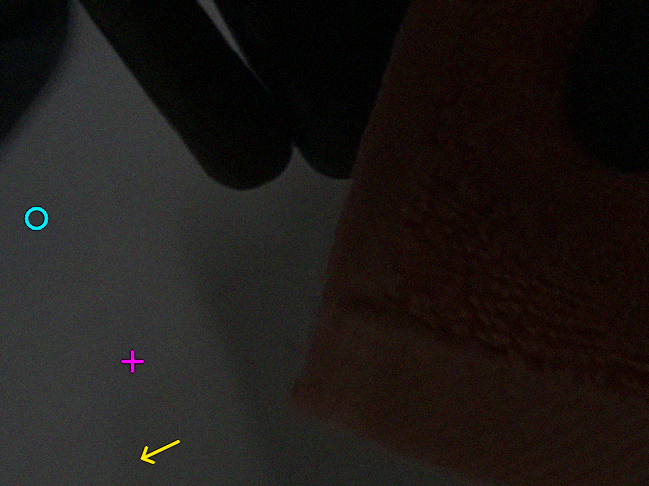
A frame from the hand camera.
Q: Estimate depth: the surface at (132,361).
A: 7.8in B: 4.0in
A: A
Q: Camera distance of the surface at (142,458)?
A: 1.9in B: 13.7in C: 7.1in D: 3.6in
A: C
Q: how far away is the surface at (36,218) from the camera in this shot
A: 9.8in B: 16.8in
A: A
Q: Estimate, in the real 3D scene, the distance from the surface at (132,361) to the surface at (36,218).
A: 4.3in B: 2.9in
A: B
